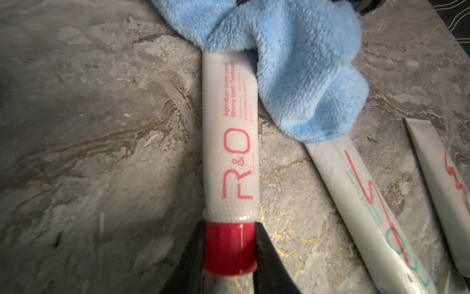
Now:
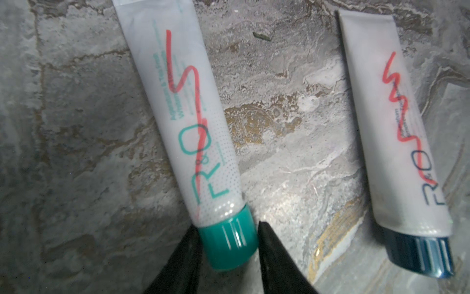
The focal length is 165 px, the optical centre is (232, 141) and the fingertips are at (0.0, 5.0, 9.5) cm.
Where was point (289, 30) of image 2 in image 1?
[384, 134]
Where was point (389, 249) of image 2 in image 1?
out of view
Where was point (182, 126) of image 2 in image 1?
[385, 230]
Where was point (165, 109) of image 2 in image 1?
[371, 218]
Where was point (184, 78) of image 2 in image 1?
[371, 191]
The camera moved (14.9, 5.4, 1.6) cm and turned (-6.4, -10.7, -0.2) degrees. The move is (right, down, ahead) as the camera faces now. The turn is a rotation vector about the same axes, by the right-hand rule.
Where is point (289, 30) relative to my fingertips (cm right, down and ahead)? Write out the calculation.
Same point in image 1: (384, 134)
Lens distortion: small
With the camera's turn undone = (384, 134) rotated by (6.4, 10.7, 0.2) degrees = (457, 112)
Parallax in x = 457 - 289 = 168 px
Pixels from centre = 457 - 232 = 225 px
Depth = (focal length * move right - pixels from centre * move ahead) / parallax = (165 * 14.9 - 225 * 1.6) / 168 = (2458.5 - 360) / 168 = 2098.5 / 168 = 12.5 cm
Right of the camera ~ 4.3 cm
Down from the camera ~ -7.9 cm
Offset = (right, down, depth) - fingertips = (4.3, -7.9, 12.5) - (0.0, 5.0, 9.5) = (4.3, -12.9, 3.0) cm
If I closed now, would that point be between the fingertips? no
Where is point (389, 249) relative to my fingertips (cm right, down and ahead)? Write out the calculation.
Same point in image 1: out of view, so can't triangulate
Estimated depth ~ 9.9 cm
Right of the camera ~ 9.4 cm
Down from the camera ~ 6.1 cm
Offset = (right, down, depth) - fingertips = (9.4, 6.1, 9.9) - (0.0, 5.0, 9.5) = (9.4, 1.1, 0.4) cm
If I closed now, would that point be between the fingertips? no
